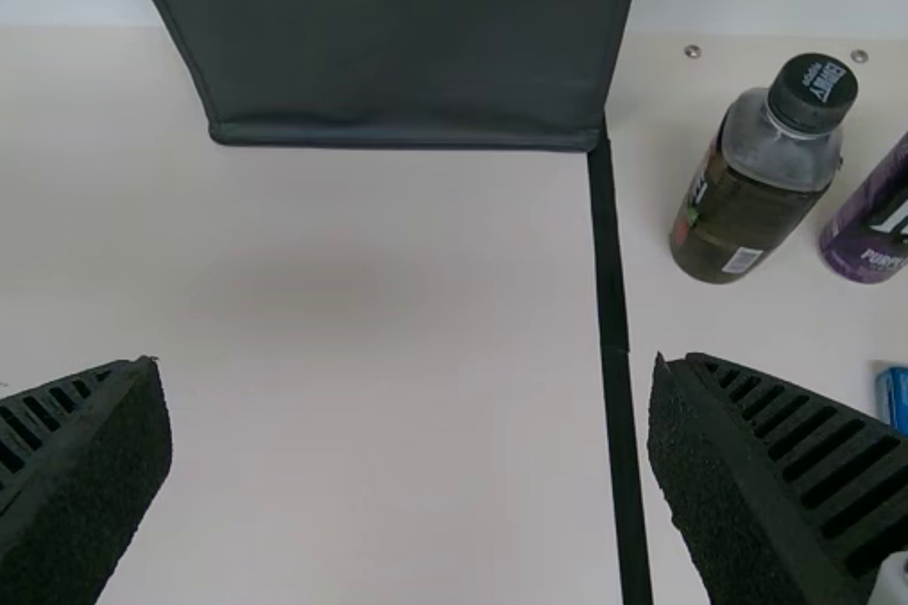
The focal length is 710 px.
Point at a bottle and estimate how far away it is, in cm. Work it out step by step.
Position in the image: (770, 161)
Opposite edges: (713, 143), (821, 196)
Apparent size = sqrt((821 - 713)^2 + (196 - 143)^2) = 120 px
Real size ≈ 6.6 cm
Distance from the camera = focal length * real size / apparent size = 710 * 6.6 / 120 = 39.0 cm
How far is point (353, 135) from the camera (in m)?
0.529
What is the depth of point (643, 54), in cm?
58.4
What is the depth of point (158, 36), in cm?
58.7
